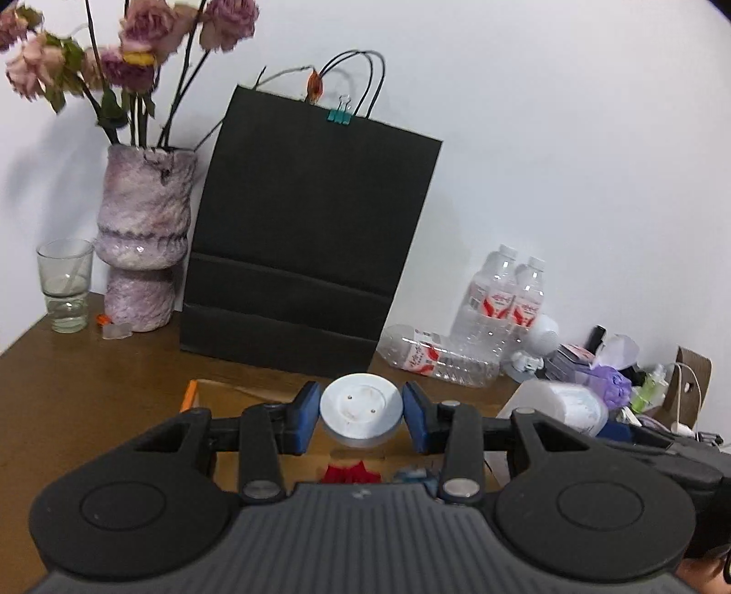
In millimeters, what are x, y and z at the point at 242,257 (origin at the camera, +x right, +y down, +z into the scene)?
(-141, -58, 381)

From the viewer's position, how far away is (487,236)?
55.6 centimetres

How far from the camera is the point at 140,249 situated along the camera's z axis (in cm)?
34.4

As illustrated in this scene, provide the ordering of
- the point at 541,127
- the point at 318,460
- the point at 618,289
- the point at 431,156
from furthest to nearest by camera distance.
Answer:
1. the point at 618,289
2. the point at 541,127
3. the point at 431,156
4. the point at 318,460

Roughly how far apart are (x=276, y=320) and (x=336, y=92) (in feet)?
1.09

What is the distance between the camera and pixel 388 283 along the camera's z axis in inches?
16.73

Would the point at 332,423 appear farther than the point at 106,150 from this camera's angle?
No

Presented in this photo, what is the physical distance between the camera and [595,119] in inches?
19.36

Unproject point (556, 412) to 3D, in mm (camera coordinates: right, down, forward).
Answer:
(113, 61, 170)

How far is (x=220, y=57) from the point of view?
0.37m

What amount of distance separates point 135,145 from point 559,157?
0.67 metres

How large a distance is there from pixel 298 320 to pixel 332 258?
3.53 inches

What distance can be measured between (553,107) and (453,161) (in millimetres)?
245

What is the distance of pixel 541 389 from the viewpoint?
186mm

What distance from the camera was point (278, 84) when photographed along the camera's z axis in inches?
14.87

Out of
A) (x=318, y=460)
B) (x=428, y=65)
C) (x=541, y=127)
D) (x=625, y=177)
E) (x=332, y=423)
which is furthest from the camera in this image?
(x=625, y=177)

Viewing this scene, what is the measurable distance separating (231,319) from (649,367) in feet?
4.01

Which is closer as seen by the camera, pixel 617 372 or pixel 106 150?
pixel 106 150

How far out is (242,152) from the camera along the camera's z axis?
1.112 feet

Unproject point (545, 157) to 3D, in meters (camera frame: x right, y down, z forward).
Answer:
(0.331, -0.271, 0.513)

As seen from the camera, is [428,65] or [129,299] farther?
[428,65]

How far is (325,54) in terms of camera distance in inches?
15.58

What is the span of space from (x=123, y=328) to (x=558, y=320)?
80.4 cm
